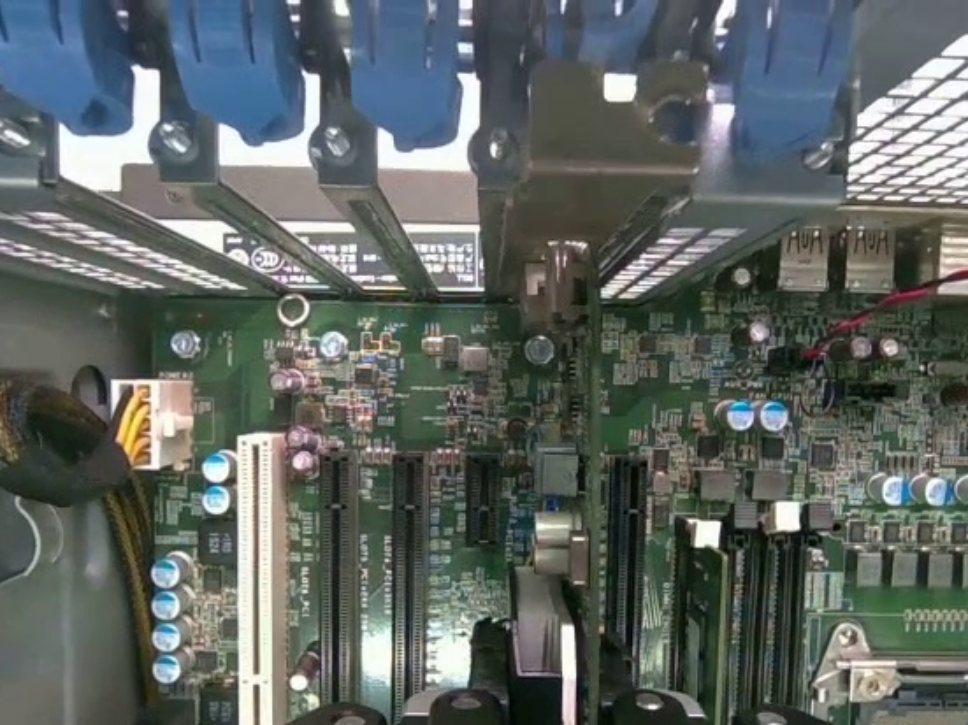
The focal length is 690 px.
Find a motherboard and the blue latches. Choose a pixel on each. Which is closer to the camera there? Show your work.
Motherboard: pixel (383, 402), depth ~ 19.7 cm
Blue latches: pixel (232, 71), depth ~ 7.4 cm
Compare the depths: 7.4 < 19.7
Closer to the camera: blue latches
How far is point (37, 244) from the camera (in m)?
0.124
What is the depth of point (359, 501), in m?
0.198
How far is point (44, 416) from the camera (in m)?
0.148
